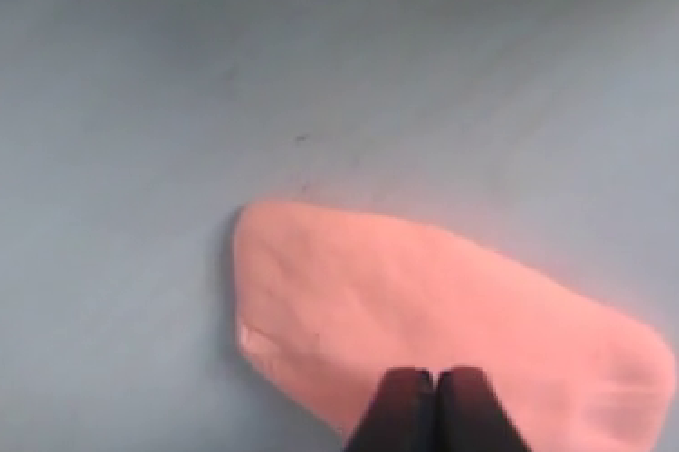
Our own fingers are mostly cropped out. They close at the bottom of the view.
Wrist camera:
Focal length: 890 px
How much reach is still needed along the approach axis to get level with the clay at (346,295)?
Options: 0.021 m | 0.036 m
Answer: 0.021 m
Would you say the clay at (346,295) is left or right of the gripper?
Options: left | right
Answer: left
